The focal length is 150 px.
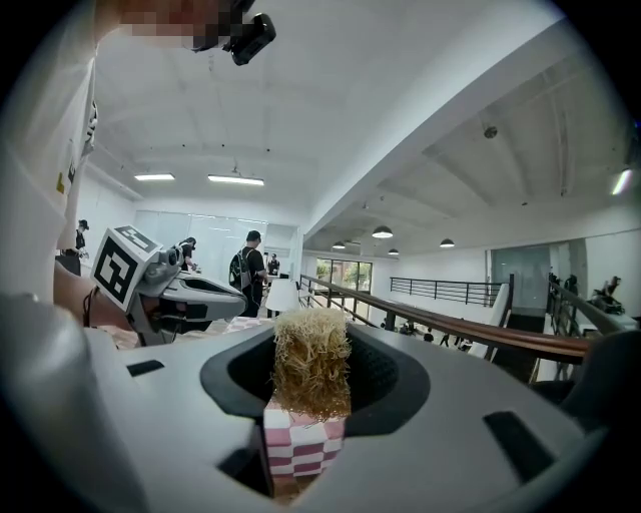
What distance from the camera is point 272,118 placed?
2.071m

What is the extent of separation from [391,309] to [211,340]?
3.601 feet

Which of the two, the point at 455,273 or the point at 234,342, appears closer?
the point at 234,342

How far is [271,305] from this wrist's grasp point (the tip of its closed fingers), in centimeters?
80.9

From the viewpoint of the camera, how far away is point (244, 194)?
11.847 feet

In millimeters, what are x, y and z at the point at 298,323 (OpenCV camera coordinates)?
(-12, 46, 92)

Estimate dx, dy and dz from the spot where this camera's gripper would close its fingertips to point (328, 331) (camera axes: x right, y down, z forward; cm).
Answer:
(1.3, -0.3, -1.7)

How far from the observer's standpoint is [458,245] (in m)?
4.321

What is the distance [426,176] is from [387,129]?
280.8cm

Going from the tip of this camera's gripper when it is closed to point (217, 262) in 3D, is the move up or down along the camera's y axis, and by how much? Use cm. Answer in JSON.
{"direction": "down", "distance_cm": 19.9}

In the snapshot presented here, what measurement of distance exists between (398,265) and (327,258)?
3777 millimetres

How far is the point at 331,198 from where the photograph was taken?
7.584 ft

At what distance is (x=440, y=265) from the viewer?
505.8 cm

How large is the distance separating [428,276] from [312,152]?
247.94 inches

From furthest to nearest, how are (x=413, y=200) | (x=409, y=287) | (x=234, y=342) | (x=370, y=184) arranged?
(x=409, y=287)
(x=413, y=200)
(x=370, y=184)
(x=234, y=342)

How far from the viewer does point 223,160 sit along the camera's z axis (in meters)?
3.041

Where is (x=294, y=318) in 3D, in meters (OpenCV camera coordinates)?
(-0.015, 0.044, 0.095)

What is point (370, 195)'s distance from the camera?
3.939 m

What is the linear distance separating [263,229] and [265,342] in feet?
13.661

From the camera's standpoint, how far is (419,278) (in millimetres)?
5944

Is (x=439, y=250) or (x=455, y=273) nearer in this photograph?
(x=455, y=273)

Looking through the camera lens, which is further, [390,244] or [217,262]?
[390,244]

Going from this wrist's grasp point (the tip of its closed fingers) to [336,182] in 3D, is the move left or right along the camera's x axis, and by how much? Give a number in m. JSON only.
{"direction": "right", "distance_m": 0.286}

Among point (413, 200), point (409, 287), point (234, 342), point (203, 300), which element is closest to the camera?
point (234, 342)

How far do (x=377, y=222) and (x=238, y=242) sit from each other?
4734mm

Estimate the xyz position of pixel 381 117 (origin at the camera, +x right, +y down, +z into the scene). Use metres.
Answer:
(0.607, -1.295, 1.100)

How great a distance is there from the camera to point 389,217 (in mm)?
4978
